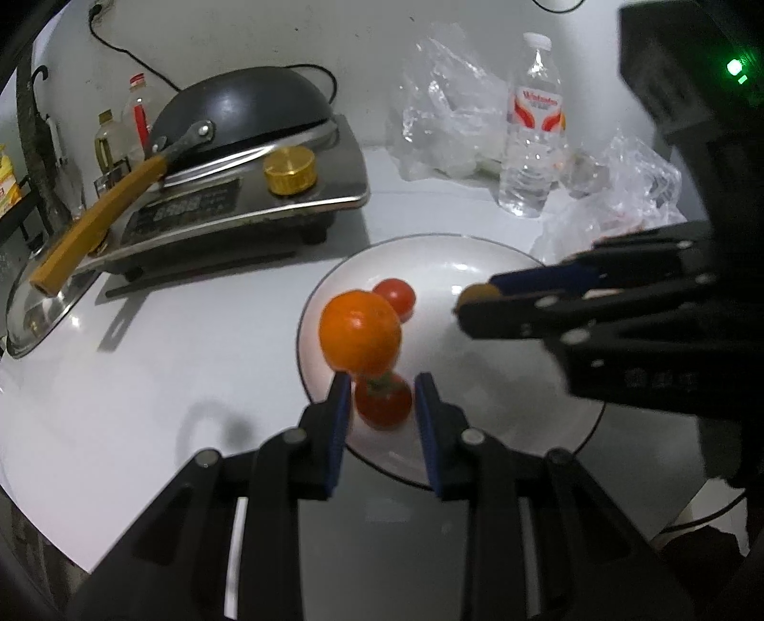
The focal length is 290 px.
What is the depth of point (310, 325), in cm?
15.4
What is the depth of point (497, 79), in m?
0.248
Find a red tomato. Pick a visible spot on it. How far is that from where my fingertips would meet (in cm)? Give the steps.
Where the fingertips would meet: at (379, 384), depth ≈ 13.1 cm
Red tomato: at (394, 290), depth ≈ 17.4 cm
Forward = object depth - fingertip depth = 17.4 - 13.1 = 4.3 cm
Right of the fingertips ≈ 0.9 cm
Down from the fingertips ≈ -4.6 cm
Distance = √(forward² + right² + down²) = √(4.3² + 0.9² + (-4.6)²) = 6.4 cm
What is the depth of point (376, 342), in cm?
13.7
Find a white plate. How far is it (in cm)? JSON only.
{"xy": [507, 387], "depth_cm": 15.0}
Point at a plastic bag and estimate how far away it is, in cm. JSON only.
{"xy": [447, 123], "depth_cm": 31.3}
